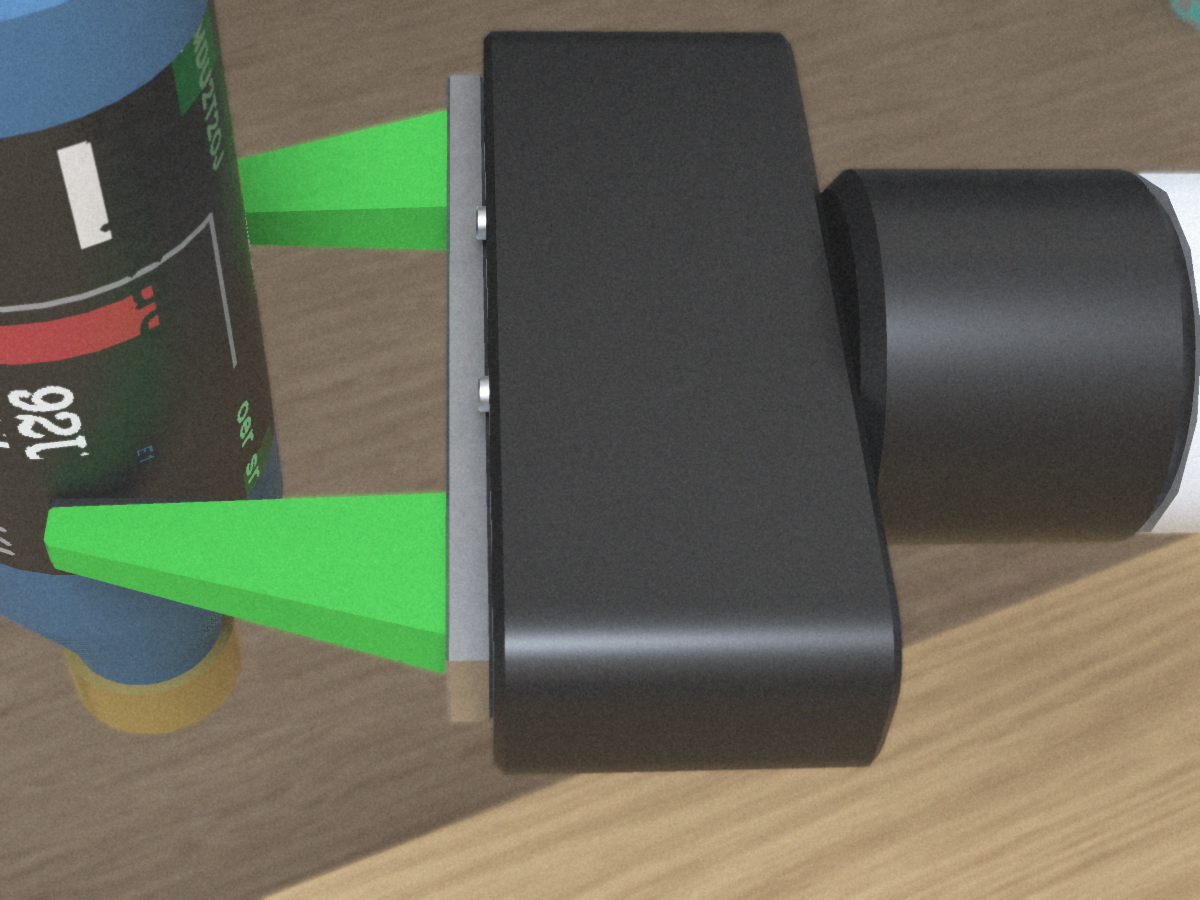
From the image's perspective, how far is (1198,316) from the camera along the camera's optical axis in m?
0.247

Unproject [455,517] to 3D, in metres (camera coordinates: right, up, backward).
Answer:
(-0.019, -0.009, -0.239)

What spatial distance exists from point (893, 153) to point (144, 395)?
6.199 feet

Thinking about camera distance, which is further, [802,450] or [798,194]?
[798,194]

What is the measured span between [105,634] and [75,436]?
0.152 ft

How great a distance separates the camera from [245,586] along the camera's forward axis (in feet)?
0.771

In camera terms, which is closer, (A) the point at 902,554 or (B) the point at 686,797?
(B) the point at 686,797

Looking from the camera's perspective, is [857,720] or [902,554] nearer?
[857,720]

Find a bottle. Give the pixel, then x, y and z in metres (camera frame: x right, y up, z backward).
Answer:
(124, 331), at (-0.060, 0.015, -0.225)

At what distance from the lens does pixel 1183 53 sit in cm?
222.2

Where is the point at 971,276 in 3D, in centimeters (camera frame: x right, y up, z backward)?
(5.1, 2.4, -24.5)

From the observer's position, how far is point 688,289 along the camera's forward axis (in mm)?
256

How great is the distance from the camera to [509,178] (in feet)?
0.883

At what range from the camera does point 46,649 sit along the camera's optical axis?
1.515m

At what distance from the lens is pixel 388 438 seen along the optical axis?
5.591 ft

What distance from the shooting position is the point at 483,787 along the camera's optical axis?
1.440 metres

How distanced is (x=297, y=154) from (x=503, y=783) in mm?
1198
